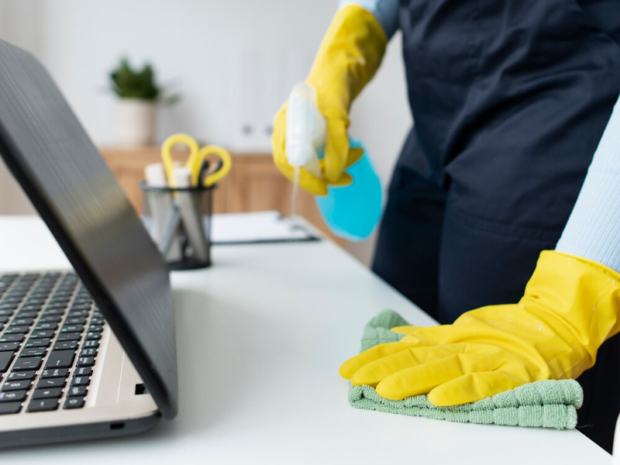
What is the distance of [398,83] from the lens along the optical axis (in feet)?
11.2

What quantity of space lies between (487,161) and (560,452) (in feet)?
1.50

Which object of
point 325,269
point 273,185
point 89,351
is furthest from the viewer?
point 273,185

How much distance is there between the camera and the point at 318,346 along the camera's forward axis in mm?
620

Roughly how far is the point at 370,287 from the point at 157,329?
0.45 metres

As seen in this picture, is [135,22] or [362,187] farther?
[135,22]

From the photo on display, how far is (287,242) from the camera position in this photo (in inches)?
48.0

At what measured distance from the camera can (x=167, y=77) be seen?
3086 mm

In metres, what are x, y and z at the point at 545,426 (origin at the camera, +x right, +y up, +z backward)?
(0.18, -0.15, -0.45)

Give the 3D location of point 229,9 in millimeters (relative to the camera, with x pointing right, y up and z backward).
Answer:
(-432, 1189, -3109)

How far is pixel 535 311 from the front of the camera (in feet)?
1.90

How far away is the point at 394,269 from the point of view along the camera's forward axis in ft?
3.73

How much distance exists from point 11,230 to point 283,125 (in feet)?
2.35

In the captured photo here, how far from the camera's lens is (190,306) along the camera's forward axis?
0.77 m

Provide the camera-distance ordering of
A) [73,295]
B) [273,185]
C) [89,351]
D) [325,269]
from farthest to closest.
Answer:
[273,185] > [325,269] > [73,295] > [89,351]

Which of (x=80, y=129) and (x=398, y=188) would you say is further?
(x=398, y=188)

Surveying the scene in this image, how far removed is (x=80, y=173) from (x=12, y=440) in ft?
0.83

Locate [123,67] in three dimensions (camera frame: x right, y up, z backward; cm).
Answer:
(-89, 79, -279)

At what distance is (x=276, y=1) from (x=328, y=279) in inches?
103

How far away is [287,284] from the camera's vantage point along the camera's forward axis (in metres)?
0.89

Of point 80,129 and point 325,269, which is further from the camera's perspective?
point 325,269

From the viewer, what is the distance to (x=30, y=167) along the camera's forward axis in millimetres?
337

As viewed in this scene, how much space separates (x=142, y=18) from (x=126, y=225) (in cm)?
268
